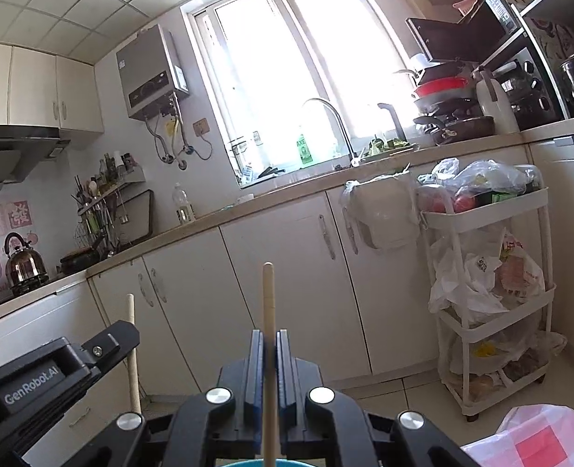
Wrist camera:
Question: Does the gap between the lens and the surface at (222, 90) exceed 400 centimetres?
Answer: No

Question: Tell me the distance from the viewpoint to the surface at (426, 197). Use centimetres. Digits only.
Answer: 64.5

Question: Depth to the surface at (87, 305), please. Use centimetres. Digits only.
Answer: 105.4

Question: What distance separates the surface at (222, 90) from the surface at (87, 305)? Use centimetres. Digits only.
Answer: 136.8

Question: Is the surface at (197, 54) nearer to the camera than the surface at (486, 196), or the other way round?
Answer: surface at (486, 196)

Question: From where this photo was taken, how far away is the surface at (465, 219)? Use centimetres. Digits only.
Answer: 53.5

Question: Report the depth value at the surface at (478, 329). Use centimetres. Digits only.
Answer: 56.1

Question: what is distance between the surface at (426, 197) and the surface at (465, 219)
Use centimetres. Digits only.
Answer: 12.9

